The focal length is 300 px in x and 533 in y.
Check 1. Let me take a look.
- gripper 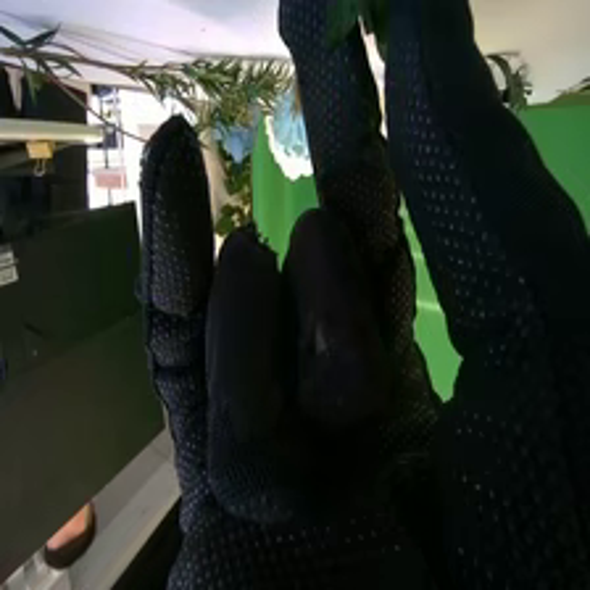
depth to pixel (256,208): 108.2 cm
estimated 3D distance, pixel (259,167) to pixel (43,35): 93.5 cm
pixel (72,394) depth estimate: 64.5 cm
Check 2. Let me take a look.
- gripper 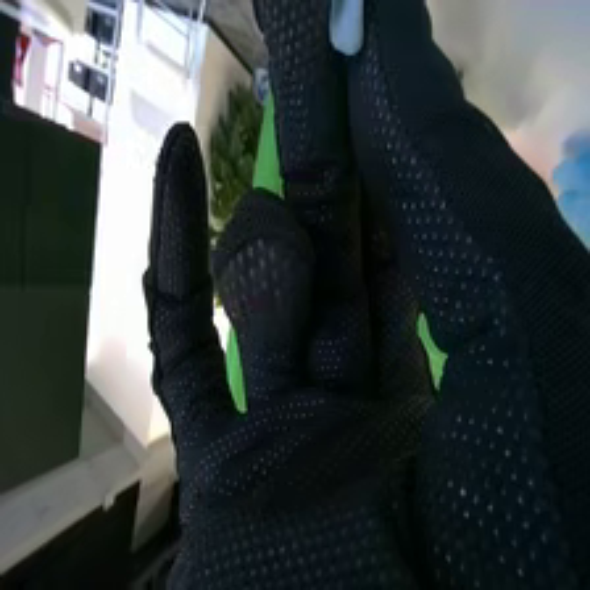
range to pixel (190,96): 298.5 cm
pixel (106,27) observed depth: 443.7 cm
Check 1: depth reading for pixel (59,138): 55.9 cm
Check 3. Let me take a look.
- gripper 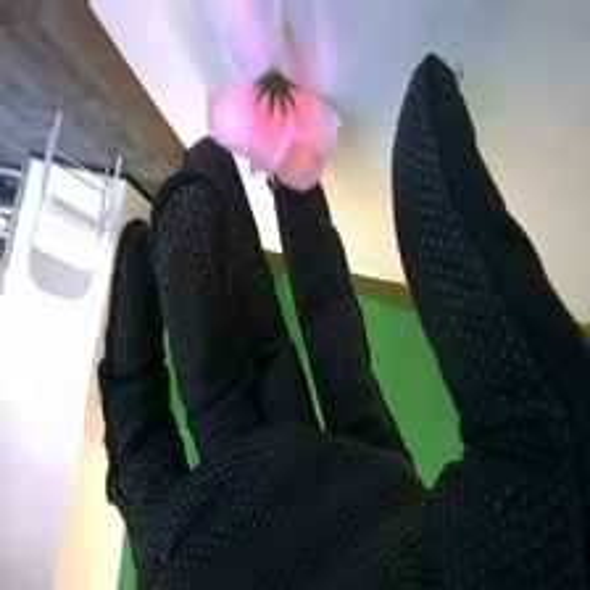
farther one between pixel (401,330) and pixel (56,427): pixel (56,427)
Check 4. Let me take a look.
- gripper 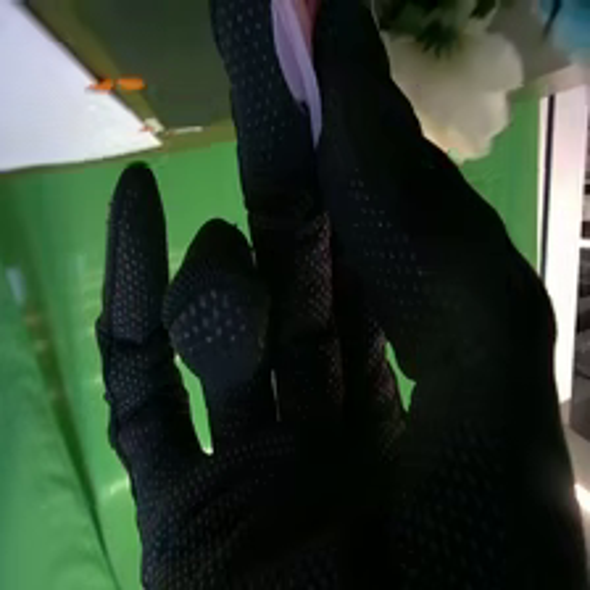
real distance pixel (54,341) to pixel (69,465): 17.2 cm
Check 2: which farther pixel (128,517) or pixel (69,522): pixel (128,517)
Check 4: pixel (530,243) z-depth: 95.9 cm
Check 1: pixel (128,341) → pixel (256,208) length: 50.0 cm
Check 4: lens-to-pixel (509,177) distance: 91.6 cm
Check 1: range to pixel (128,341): 74.0 cm
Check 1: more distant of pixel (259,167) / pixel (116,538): pixel (116,538)
